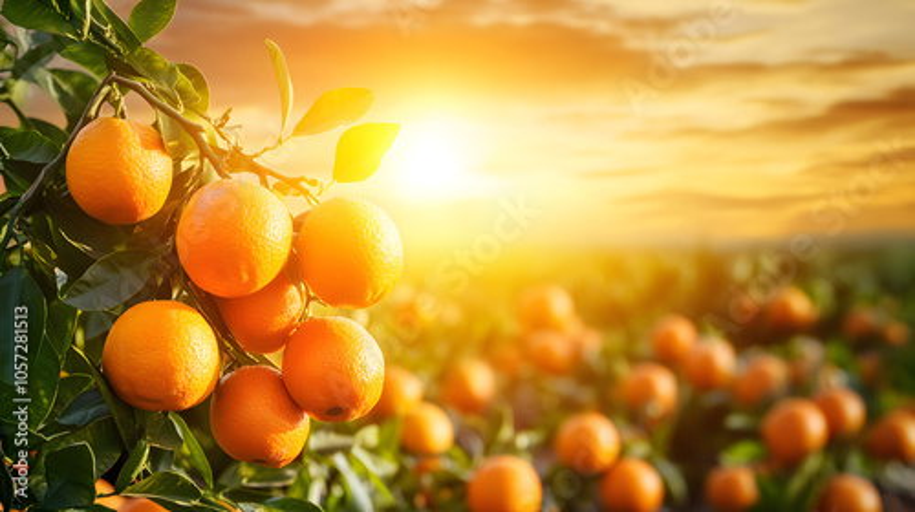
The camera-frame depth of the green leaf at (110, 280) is 32.0 inches.
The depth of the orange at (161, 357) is 31.3 inches.
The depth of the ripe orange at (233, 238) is 30.6 inches.
